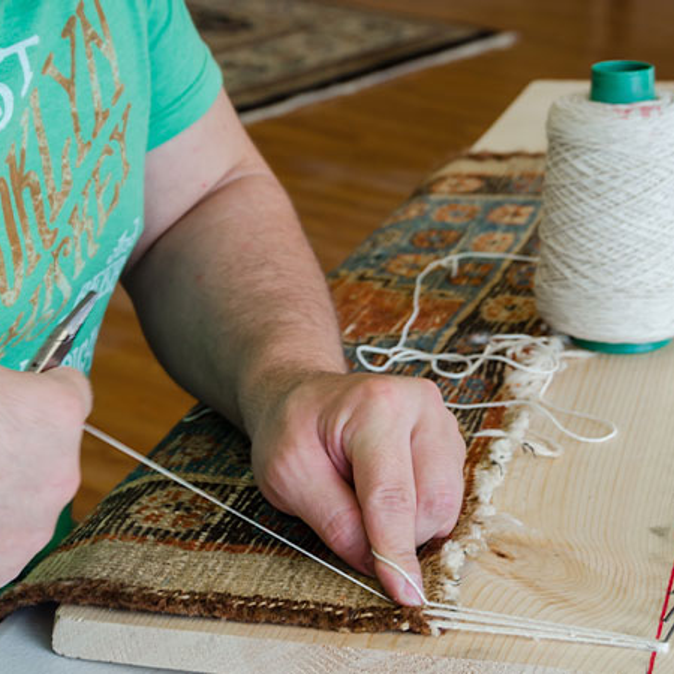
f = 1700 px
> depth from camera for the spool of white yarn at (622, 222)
1.21 m.
